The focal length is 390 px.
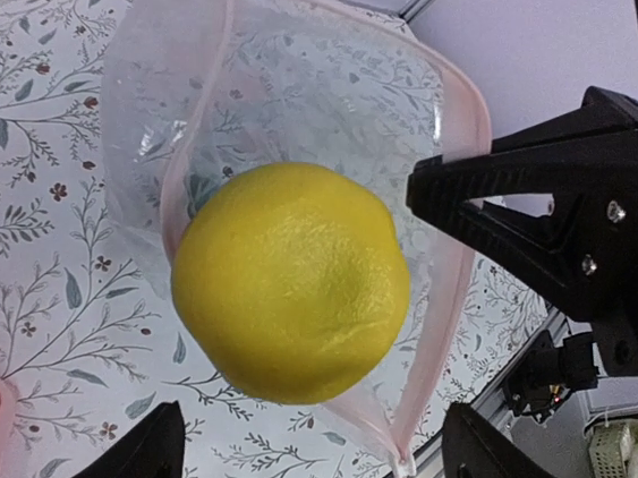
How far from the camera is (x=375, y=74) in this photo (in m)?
0.607

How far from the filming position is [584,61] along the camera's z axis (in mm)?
543

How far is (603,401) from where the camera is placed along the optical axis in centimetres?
64.6

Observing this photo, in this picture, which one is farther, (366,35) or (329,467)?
(366,35)

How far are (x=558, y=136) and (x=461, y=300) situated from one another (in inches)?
2.61

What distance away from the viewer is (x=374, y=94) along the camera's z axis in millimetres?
582

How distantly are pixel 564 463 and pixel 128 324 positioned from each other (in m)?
0.778

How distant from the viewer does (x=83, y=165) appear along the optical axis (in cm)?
31.1

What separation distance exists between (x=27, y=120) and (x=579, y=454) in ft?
3.439

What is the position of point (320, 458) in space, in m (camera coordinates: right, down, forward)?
(0.002, 0.215, 0.339)

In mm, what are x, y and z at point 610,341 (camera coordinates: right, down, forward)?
(96, 34, 100)

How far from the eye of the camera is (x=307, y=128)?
0.476 meters

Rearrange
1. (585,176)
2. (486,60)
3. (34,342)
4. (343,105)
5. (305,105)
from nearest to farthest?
1. (585,176)
2. (34,342)
3. (305,105)
4. (343,105)
5. (486,60)

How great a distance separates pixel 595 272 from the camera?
102mm

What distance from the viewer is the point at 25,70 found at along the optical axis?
29.8 centimetres

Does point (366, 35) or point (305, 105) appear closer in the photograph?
point (305, 105)

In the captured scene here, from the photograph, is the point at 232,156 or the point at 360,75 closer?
the point at 232,156

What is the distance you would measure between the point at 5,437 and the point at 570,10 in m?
0.975

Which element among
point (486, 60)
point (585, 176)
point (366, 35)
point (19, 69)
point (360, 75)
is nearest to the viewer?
point (585, 176)

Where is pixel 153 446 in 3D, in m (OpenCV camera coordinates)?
(-0.037, 0.048, 0.074)

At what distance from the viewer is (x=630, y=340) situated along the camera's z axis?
89 mm

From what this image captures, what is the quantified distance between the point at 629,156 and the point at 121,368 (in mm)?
340

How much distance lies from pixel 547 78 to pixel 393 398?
0.634 m
